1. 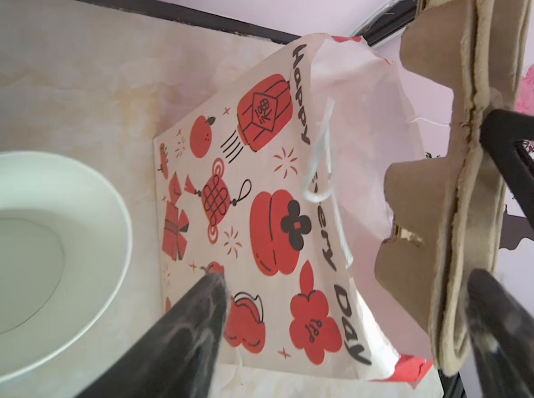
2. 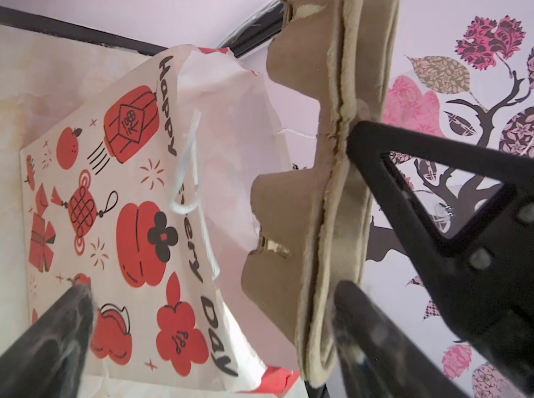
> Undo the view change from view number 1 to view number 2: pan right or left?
left
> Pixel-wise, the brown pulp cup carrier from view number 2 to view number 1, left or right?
right
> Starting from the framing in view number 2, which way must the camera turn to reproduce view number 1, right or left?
left
